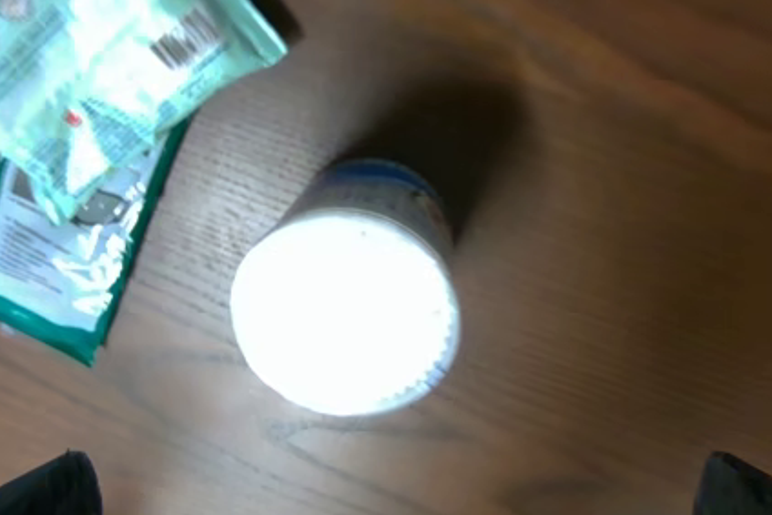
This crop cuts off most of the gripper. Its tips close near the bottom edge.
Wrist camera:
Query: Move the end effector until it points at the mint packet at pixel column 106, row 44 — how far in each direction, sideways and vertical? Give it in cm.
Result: left by 10.6; up by 6.3
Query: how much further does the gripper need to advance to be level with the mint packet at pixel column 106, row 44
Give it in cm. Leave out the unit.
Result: 16.2
